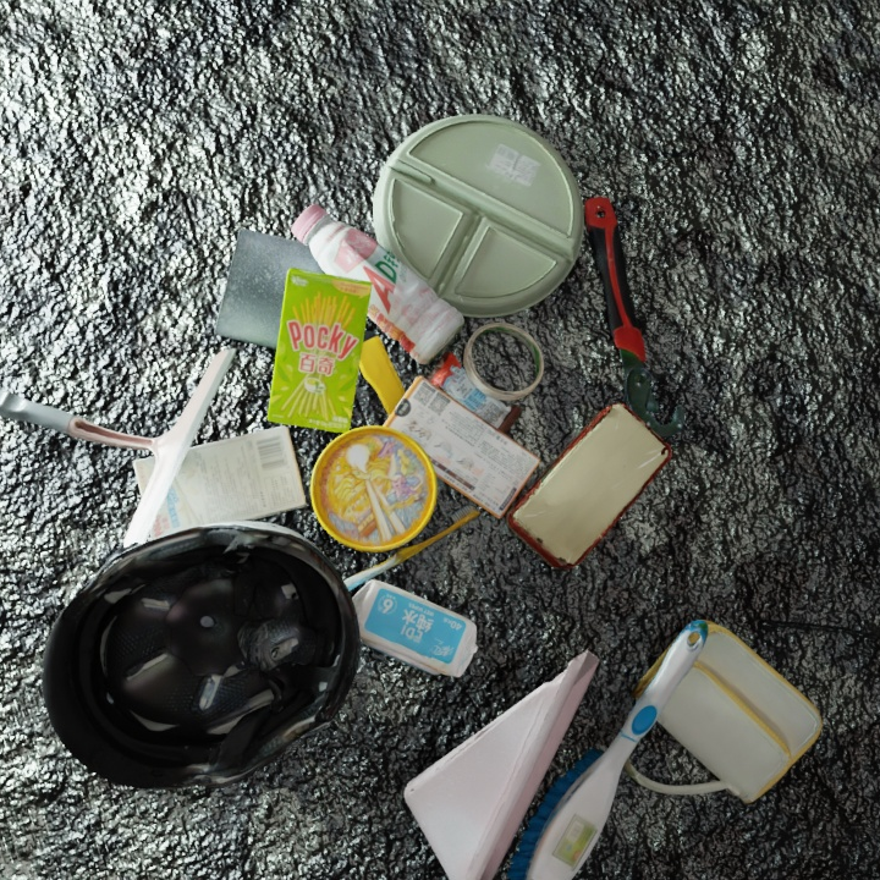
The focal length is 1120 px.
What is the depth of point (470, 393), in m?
1.155
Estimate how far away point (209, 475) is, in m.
1.115
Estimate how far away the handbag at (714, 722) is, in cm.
112.9
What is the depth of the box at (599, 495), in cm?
114.0
